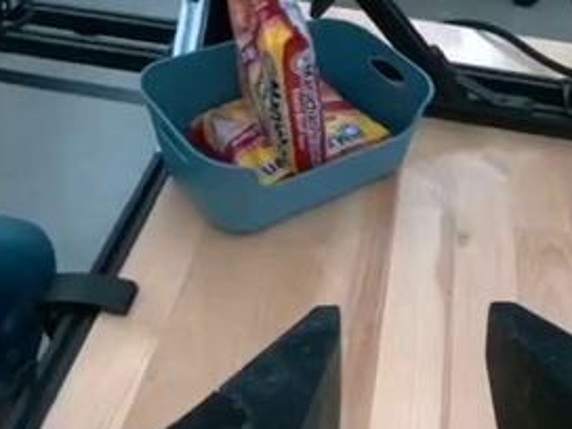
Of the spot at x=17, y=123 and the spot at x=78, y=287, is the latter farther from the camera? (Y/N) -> N
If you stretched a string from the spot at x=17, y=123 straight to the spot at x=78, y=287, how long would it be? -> 1.69 m
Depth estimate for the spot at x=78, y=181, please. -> 1.83 m
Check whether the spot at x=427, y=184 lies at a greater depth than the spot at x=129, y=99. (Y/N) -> N
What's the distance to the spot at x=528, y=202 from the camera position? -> 0.54 m
